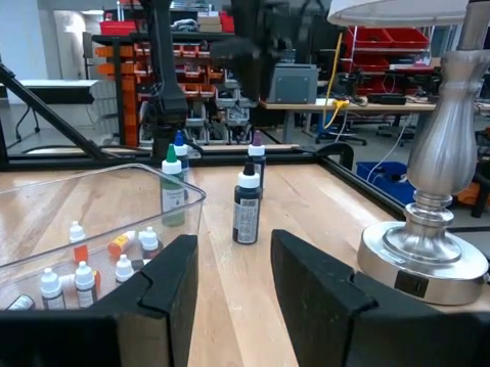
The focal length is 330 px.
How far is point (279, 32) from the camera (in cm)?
49.1
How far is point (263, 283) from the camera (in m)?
0.368
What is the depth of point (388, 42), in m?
3.216
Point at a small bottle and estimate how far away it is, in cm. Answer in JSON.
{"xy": [248, 190], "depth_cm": 41.5}
